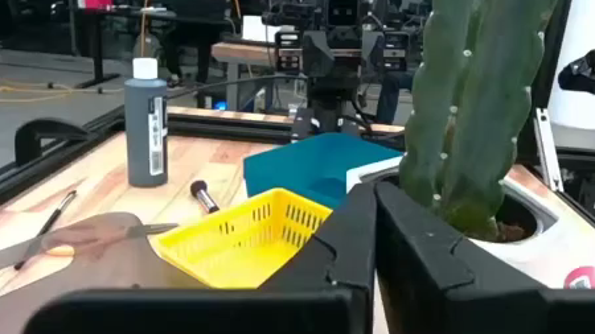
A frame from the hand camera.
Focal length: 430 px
Compared with the fingertips, the yellow basket near (232, 250) sits off to the side by 0.113m left.
The fingertips would draw level with the yellow basket near (232, 250) after a forward move of 0.250m.
